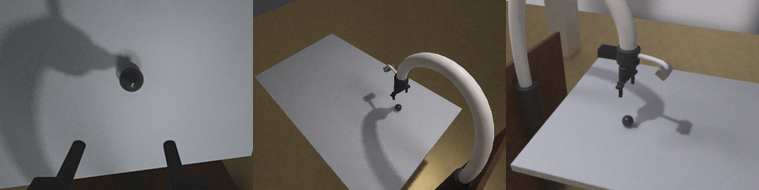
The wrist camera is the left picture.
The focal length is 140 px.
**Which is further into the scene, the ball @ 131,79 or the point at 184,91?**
The point at 184,91

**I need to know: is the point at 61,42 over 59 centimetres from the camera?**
No

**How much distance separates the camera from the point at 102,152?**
38 centimetres

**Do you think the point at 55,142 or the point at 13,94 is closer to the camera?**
The point at 13,94

